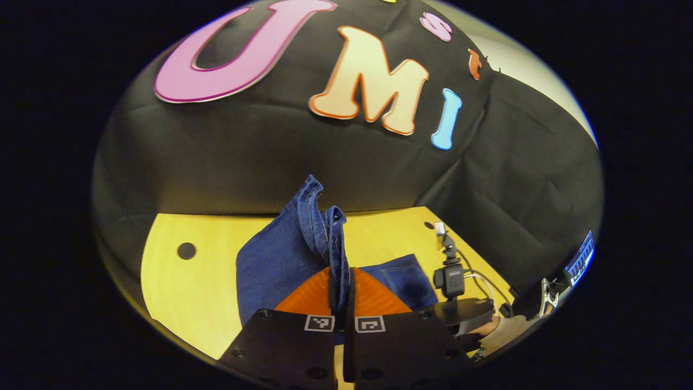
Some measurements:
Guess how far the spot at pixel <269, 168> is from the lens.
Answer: Approx. 357 millimeters
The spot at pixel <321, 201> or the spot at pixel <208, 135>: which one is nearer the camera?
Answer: The spot at pixel <208, 135>
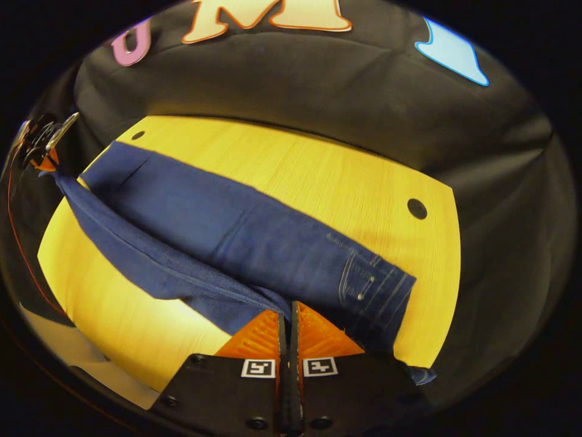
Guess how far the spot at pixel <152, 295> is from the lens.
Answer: Approx. 210 millimeters
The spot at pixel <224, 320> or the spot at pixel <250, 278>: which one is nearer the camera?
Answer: The spot at pixel <224, 320>
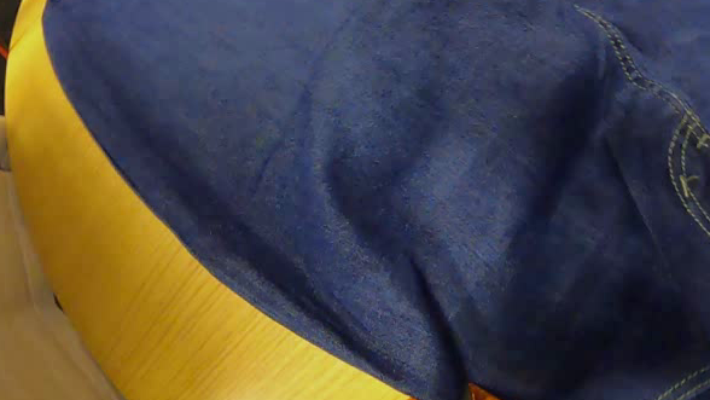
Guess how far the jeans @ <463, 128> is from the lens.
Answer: Approx. 132 millimeters
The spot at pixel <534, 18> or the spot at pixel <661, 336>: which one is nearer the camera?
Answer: The spot at pixel <661, 336>
